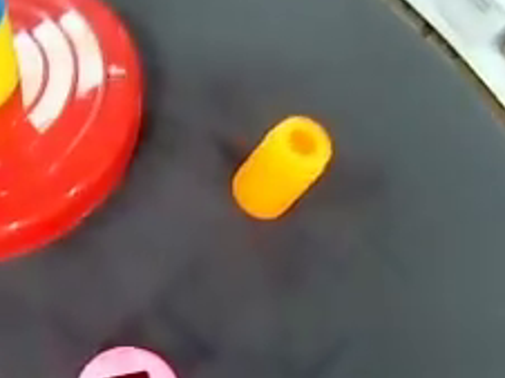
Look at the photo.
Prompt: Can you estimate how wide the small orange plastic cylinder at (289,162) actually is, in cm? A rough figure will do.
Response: 3 cm

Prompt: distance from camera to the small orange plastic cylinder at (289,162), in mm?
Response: 192 mm

